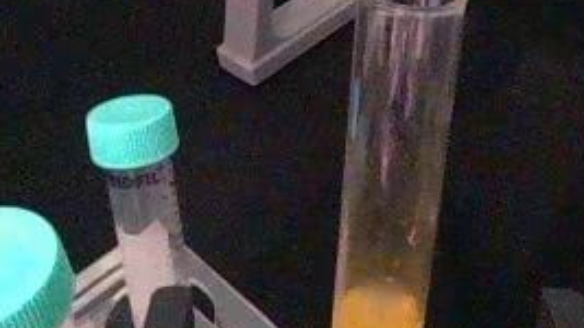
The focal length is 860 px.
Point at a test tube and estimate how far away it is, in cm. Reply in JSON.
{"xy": [407, 14], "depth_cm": 13.6}
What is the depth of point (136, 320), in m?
0.23
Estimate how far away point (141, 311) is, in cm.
22.5
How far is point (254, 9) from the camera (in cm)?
38.5
